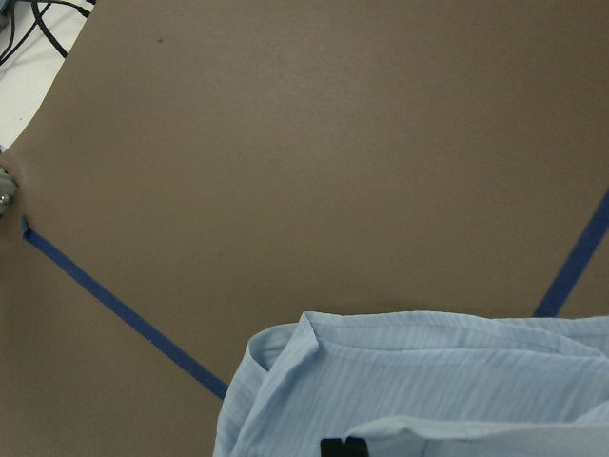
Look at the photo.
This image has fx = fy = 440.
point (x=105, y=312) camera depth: 307 mm.
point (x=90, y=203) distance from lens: 324 mm.
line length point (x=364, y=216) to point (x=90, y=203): 203 mm.
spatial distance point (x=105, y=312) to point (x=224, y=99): 170 mm.
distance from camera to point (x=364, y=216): 260 mm.
